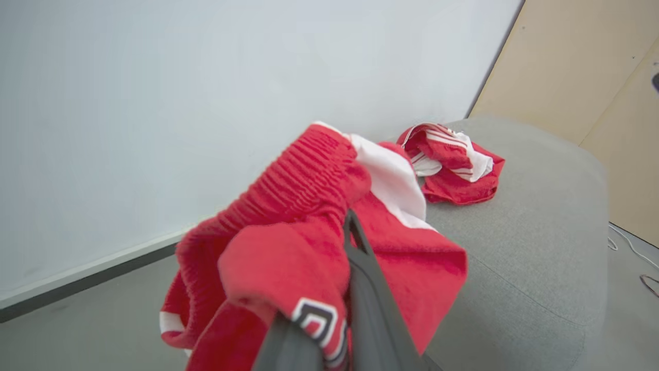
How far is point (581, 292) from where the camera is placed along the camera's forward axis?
13.90 inches

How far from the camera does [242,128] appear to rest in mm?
596

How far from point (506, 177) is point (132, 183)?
778mm

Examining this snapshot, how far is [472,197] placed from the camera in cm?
44.3

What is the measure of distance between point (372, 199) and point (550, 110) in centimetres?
146.1

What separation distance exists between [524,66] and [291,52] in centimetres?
120.9

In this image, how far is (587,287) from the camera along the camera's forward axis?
361mm

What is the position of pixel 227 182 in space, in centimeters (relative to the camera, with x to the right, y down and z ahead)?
(-26.6, -3.7, 65.5)

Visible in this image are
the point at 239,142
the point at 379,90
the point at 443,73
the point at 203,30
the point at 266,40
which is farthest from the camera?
the point at 443,73

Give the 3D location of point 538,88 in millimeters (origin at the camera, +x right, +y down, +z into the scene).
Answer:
(980, -507, 1131)

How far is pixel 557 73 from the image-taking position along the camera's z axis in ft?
3.482

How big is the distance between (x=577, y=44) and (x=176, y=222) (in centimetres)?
162.8

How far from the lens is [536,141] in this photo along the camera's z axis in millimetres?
760

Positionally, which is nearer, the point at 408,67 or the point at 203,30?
the point at 203,30

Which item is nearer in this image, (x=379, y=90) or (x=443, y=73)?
(x=379, y=90)

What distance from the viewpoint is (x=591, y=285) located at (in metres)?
0.366

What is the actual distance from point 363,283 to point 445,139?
455 millimetres

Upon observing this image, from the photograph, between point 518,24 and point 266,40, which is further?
point 518,24

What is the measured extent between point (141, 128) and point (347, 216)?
52.2 cm

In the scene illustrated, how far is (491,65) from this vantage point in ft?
4.554

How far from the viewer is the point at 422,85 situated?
3.374ft

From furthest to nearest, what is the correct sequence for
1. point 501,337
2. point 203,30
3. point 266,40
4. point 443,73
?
point 443,73
point 266,40
point 203,30
point 501,337

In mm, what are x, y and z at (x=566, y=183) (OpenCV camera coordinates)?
(555, -32, 565)
